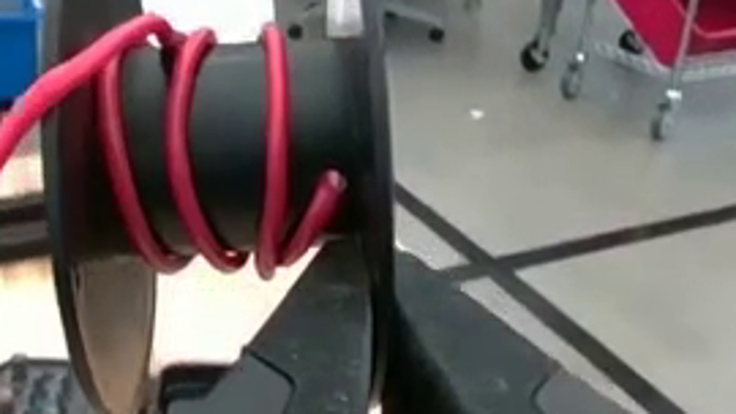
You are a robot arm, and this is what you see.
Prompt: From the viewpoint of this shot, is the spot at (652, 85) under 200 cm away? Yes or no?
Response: No.

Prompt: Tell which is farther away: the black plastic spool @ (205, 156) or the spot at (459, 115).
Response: The spot at (459, 115).

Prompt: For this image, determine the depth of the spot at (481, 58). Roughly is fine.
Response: About 364 cm.

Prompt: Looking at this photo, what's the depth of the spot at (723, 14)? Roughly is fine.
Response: About 305 cm.

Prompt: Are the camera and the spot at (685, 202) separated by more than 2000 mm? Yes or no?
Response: Yes.

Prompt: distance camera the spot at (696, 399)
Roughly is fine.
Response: About 186 cm.

